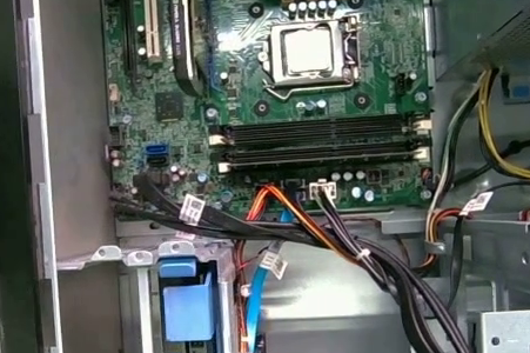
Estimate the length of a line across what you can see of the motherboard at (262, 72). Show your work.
Actual span ≈ 24.1 cm
Edge pixels: (108, 78), (425, 67)
Apparent span = √((425 - 108)² + (78 - 67)²) = 317 px
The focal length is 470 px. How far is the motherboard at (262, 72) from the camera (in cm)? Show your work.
Depth = focal length · actual span / apparent span = 470 · 24.1 / 317 = 35.7 cm
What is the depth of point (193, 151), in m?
0.358
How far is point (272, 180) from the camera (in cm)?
35.0
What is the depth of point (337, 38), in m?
0.344
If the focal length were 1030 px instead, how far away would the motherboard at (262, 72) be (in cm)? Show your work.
Depth = focal length · actual span / apparent span = 1030 · 24.1 / 317 = 78.3 cm
